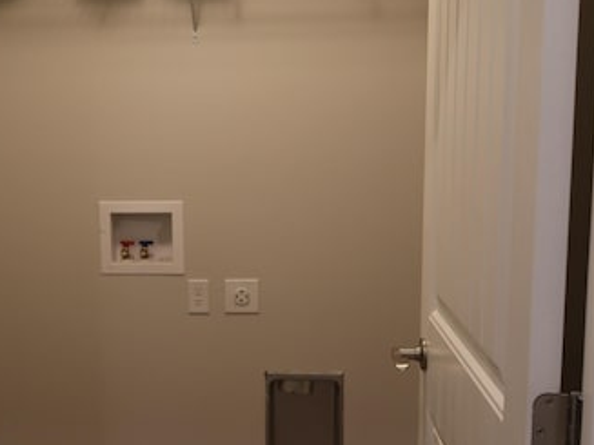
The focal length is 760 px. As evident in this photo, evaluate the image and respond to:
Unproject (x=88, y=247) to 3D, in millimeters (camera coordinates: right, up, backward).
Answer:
(-744, -90, -2644)

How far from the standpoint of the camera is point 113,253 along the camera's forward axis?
267cm

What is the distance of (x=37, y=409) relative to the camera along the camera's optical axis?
8.86 ft

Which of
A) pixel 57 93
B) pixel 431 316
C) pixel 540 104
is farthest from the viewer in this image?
pixel 57 93

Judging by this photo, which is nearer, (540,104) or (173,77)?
(540,104)

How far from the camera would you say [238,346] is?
2.70 meters

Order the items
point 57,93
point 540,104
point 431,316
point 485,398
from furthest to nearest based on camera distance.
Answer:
1. point 57,93
2. point 431,316
3. point 485,398
4. point 540,104

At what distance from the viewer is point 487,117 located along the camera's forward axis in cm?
107

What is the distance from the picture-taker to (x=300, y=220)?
2660 millimetres

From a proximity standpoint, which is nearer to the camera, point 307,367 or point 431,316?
point 431,316

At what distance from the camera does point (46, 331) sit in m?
2.67

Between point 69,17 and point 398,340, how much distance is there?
1586mm

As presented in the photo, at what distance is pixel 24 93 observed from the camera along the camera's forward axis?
2584 mm

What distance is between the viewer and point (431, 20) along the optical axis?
155 centimetres

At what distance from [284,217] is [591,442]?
6.19 ft

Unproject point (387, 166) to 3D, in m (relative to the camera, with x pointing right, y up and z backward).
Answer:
(0.30, 0.19, -2.65)

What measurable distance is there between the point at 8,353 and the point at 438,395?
1.84 meters

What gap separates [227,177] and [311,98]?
39 centimetres

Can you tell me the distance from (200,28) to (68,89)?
50cm

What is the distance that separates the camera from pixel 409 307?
2.69 meters

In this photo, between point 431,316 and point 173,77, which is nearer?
point 431,316

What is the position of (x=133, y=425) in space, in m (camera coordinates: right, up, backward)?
(-0.60, -0.75, -2.72)

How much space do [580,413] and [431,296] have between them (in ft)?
2.17
